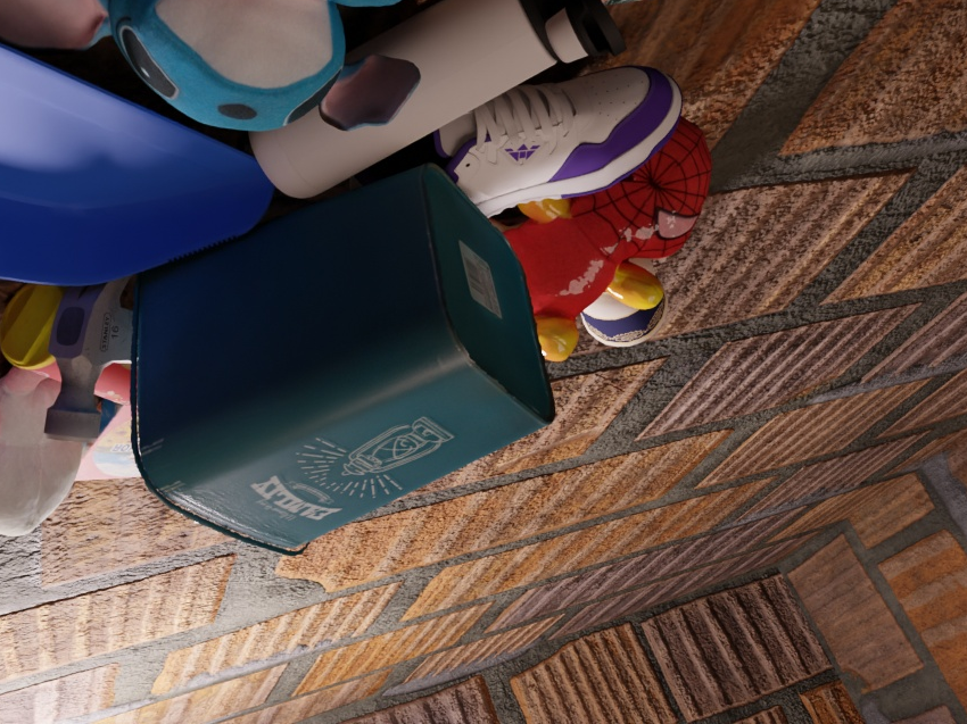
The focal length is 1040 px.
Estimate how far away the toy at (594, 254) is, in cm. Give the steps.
Edges: (527, 291), (711, 174)
Actual size: about 17.3 cm
Size in the image = sqrt((711 - 527)^2 + (291 - 174)^2) = 218 px
Depth = focal length * actual size / size in the image = 1040 * 17.3 / 218 = 82.5 cm
